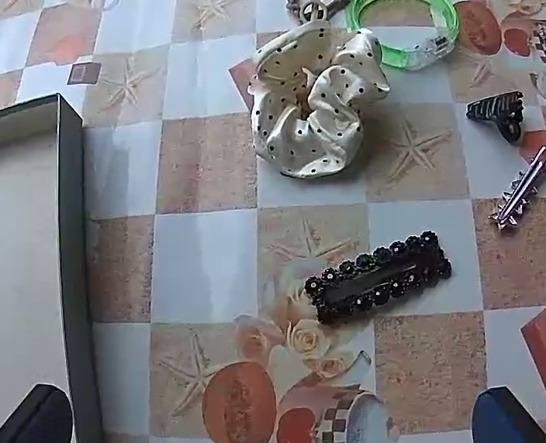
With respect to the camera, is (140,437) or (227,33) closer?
(140,437)

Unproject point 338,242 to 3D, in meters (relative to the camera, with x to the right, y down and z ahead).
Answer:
(0.038, 0.012, 0.277)

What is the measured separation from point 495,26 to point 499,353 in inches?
9.31

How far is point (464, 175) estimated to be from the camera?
280mm

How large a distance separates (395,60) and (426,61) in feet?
0.075

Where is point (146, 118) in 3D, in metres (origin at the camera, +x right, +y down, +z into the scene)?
(-0.087, -0.072, 0.318)

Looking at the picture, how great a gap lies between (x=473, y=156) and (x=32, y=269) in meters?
0.294

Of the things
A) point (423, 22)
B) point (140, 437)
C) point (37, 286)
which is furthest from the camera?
point (423, 22)

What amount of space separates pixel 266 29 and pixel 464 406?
0.931 feet

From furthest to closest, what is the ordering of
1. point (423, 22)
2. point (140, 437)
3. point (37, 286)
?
point (423, 22)
point (37, 286)
point (140, 437)

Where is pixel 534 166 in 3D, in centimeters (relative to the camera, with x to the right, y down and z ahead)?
(16.3, -3.7, 26.5)

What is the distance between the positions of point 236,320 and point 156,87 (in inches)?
6.87

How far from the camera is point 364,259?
0.263 meters

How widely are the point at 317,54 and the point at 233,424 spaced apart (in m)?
0.220

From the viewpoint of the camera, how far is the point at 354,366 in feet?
0.832

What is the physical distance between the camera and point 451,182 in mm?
280

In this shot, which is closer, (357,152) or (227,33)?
(357,152)

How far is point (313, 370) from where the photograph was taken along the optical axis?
255 mm

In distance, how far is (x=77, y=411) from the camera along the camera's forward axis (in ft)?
0.748

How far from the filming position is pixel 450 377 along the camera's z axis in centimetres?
24.5

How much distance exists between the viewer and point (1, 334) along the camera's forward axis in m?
0.275

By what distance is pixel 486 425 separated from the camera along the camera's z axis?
9.7cm

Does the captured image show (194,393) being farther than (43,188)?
No
